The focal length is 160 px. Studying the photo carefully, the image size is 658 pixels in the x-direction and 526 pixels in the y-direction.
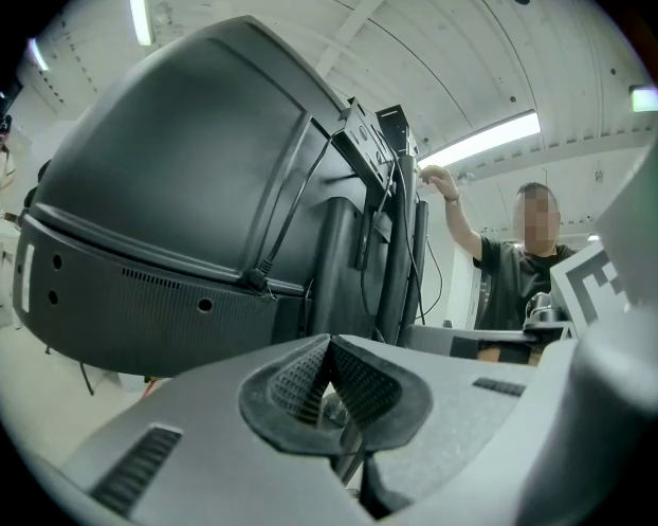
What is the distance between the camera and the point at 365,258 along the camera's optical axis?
34.0 cm

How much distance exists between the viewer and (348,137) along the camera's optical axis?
0.684 ft

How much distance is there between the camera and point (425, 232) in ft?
1.66

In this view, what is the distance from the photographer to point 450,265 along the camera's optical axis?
94.05 inches

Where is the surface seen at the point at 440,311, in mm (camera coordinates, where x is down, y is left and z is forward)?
(866, -1964, 2427)

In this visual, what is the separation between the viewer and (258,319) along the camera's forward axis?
177 mm

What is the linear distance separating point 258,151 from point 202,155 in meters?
0.08

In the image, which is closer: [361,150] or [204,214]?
[204,214]

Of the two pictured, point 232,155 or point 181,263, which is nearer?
point 181,263

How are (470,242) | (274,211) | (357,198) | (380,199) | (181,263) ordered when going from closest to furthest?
(181,263)
(274,211)
(380,199)
(357,198)
(470,242)

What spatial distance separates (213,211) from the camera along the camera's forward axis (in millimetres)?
156

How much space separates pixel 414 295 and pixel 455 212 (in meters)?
0.35

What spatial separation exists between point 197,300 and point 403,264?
338mm

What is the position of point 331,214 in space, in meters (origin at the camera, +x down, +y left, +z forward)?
(-0.097, -0.005, 0.310)

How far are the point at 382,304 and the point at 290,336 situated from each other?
0.19 metres

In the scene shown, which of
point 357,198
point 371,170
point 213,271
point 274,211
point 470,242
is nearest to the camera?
point 213,271

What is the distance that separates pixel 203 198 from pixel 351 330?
347mm

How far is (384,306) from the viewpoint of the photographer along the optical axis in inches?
12.21

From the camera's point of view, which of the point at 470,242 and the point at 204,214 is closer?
the point at 204,214

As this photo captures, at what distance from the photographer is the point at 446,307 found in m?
2.42

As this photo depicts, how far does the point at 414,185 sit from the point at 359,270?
251mm

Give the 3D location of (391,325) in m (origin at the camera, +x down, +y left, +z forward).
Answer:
(0.125, -0.125, 0.296)

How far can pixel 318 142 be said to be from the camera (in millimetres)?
280
